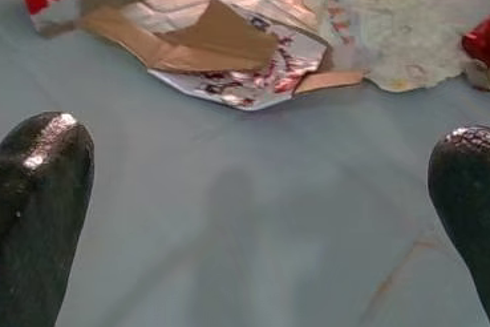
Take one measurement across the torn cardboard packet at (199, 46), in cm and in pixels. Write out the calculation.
Physical span ~ 15.2 cm
Endpoints: (90, 13), (330, 87)
Span in pixels = sqrt((330 - 90)**2 + (87 - 13)**2) = 251 px
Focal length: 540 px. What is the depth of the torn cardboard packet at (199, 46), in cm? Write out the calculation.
Depth = focal length * physical span / span in pixels = 540 * 15.2 / 251 = 32.7 cm
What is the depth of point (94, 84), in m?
0.30
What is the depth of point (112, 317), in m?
0.19
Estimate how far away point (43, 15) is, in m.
0.33
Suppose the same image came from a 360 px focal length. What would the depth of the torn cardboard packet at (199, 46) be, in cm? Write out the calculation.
Depth = focal length * physical span / span in pixels = 360 * 15.2 / 251 = 21.8 cm
